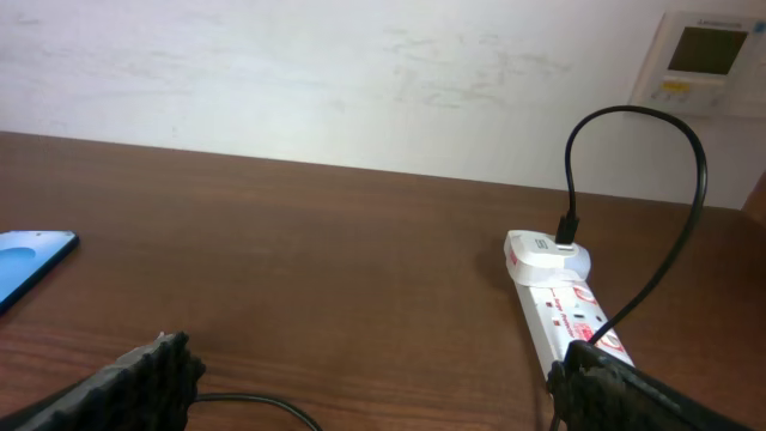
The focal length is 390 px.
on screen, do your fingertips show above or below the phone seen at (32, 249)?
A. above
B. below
B.
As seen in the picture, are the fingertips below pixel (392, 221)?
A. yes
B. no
A.
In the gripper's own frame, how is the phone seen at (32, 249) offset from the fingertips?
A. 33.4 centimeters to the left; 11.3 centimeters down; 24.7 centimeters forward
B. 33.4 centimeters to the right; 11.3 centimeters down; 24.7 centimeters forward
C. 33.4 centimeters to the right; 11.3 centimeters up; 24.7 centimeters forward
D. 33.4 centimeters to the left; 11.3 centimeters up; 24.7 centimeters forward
A.
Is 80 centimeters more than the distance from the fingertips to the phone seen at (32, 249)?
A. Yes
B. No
A.
